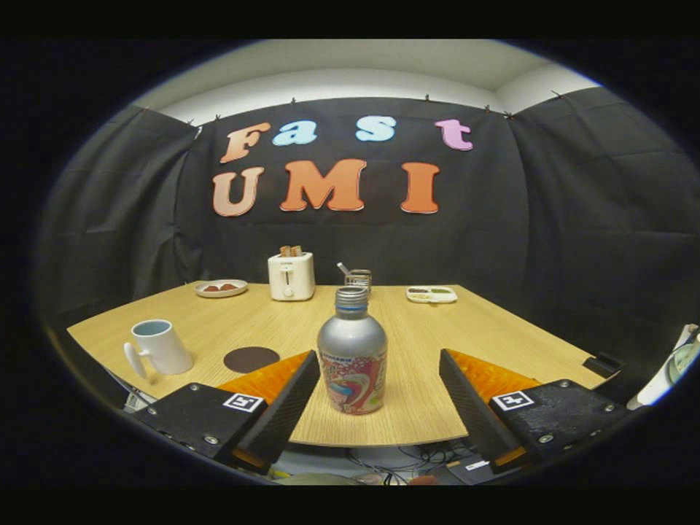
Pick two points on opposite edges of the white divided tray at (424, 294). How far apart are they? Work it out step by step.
Real size ≈ 14.9 cm
Edge pixels: (405, 294), (456, 294)
Apparent size = 456 - 405 = 51 px
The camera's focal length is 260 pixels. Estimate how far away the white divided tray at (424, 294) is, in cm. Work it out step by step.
Distance from the camera = focal length × real size / apparent size = 260 × 14.9 / 51 = 76.0 cm
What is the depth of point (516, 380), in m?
0.088
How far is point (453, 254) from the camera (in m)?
0.973
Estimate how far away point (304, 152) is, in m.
0.883
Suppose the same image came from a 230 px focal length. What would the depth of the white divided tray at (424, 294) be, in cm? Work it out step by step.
Distance from the camera = focal length × real size / apparent size = 230 × 14.9 / 51 = 67.2 cm
